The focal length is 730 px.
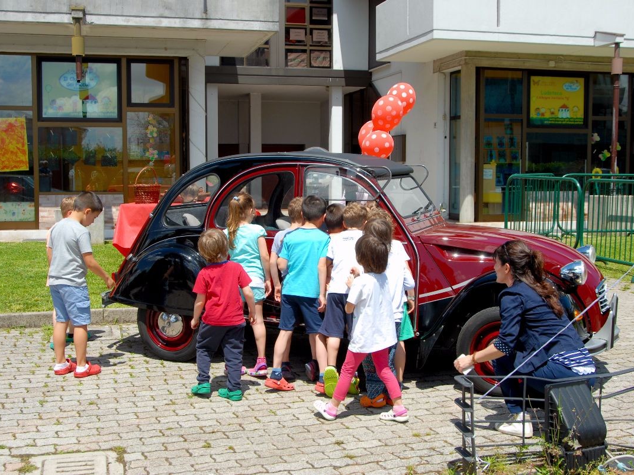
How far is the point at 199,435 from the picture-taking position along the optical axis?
4947 millimetres

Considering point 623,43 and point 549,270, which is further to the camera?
point 623,43

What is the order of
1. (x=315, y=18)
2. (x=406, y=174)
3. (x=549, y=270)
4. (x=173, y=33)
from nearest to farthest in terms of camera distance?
(x=549, y=270), (x=406, y=174), (x=173, y=33), (x=315, y=18)

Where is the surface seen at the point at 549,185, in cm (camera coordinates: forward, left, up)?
(1210, -384, 86)

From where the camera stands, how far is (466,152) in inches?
691

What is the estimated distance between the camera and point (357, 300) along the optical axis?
17.0ft

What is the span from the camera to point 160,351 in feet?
22.2

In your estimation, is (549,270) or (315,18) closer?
(549,270)

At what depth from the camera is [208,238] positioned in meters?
5.70

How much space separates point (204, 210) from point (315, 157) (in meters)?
1.18

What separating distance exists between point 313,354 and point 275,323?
1.47 ft

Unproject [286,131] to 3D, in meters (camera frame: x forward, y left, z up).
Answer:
(25.78, 1.07, 3.76)

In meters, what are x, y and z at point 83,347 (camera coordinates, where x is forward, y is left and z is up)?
(6.27, 2.01, -0.95)

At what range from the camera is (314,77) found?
2098 cm

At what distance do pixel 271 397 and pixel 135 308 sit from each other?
3.05 metres

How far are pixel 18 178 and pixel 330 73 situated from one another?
937 centimetres

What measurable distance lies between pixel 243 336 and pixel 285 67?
1668 cm

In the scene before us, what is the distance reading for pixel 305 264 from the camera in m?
5.89

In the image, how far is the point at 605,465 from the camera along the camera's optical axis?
4.05 m

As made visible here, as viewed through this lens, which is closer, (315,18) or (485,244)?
(485,244)

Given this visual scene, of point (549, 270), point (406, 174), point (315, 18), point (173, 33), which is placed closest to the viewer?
point (549, 270)

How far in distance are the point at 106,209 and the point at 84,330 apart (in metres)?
9.83

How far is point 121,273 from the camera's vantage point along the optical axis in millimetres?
6979
